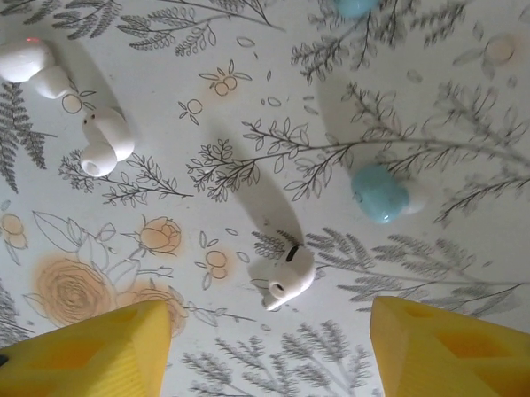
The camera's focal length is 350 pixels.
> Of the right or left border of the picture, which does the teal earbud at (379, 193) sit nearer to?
Right.
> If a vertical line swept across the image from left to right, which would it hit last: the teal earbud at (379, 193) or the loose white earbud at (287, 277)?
The teal earbud.
